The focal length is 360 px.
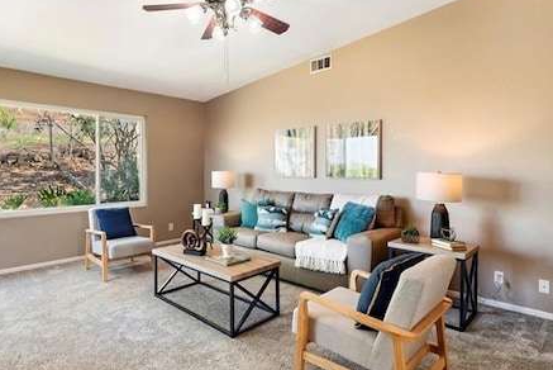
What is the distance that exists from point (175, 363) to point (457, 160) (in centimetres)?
326

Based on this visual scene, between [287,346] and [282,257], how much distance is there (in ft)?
4.78

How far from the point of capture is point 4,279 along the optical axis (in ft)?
13.1

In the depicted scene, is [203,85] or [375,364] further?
[203,85]

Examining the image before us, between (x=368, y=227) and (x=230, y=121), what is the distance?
10.3 ft

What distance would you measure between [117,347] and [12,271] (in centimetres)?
262

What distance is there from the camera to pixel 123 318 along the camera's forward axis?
10.3 feet

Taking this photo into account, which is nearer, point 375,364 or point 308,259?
point 375,364

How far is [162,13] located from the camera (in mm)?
3324

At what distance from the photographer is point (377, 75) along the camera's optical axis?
437cm

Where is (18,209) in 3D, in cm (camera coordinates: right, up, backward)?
(-336, -32, -434)

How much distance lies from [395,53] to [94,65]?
147 inches

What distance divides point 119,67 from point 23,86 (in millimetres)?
1244

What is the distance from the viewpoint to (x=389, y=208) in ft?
13.7

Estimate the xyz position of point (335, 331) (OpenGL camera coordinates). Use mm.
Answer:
(330, -837, -2193)

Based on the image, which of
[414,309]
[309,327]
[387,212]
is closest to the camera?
[414,309]

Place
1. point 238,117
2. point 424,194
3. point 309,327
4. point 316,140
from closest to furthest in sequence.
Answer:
point 309,327 < point 424,194 < point 316,140 < point 238,117

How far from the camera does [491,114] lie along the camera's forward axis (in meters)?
3.66

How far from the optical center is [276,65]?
5113 mm

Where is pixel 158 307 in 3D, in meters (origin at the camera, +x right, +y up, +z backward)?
(-1.14, -1.16, -3.42)

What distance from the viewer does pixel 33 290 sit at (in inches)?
145

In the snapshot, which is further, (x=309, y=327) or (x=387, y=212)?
(x=387, y=212)

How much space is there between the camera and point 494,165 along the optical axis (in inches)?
145
